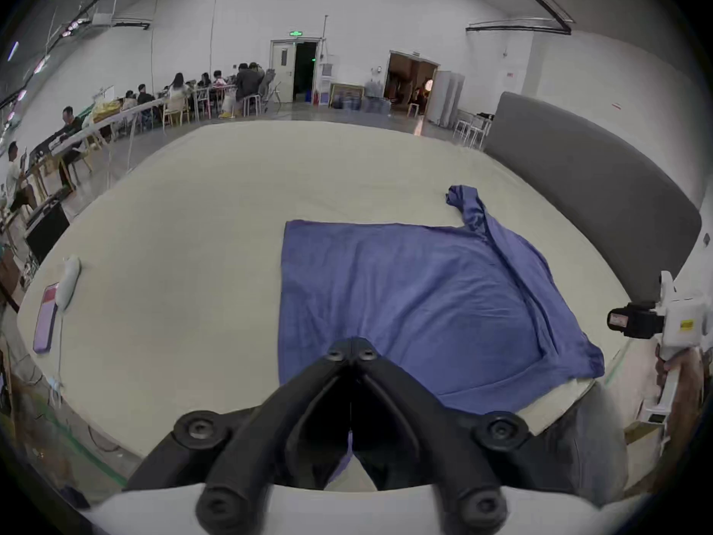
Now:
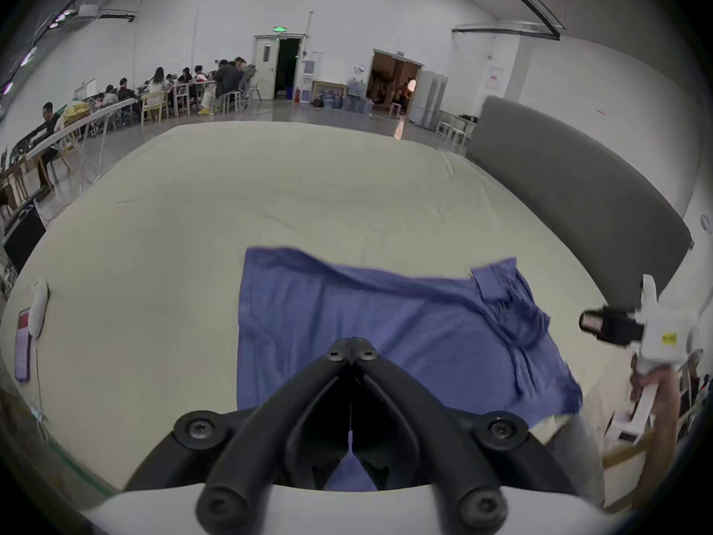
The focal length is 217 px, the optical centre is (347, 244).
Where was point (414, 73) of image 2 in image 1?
[431, 73]
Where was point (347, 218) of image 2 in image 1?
[376, 200]
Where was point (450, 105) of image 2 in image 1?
[468, 104]
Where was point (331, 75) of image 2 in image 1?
[348, 77]
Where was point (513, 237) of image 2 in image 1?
[530, 223]
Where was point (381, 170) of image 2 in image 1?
[404, 162]
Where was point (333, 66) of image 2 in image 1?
[350, 68]
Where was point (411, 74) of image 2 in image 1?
[428, 74]
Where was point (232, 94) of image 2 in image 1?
[252, 97]
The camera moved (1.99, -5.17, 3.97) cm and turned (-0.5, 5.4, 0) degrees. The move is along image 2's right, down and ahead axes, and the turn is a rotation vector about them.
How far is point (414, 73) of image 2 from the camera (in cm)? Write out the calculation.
Match in image 1: (431, 73)
Lens distortion: too large to triangulate
Estimated depth ≈ 568.9 cm
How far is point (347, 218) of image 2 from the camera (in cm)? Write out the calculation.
Match in image 1: (376, 200)
Lens distortion: small
With the camera's turn undone = (376, 200) rotated by (0.5, -5.4, 0) degrees = (355, 198)
Shift in y = 198 − 218 = -20 px
Pixels from centre = 198 − 244 = -46 px
Depth = (focal length × move down − pixels from centre × move ahead) / shift = (217 × (-5.17) − (-46) × 3.97) / (-20) = (-1121.89 − (-182.62)) / (-20) = -939.27 / (-20) = 47.0 cm
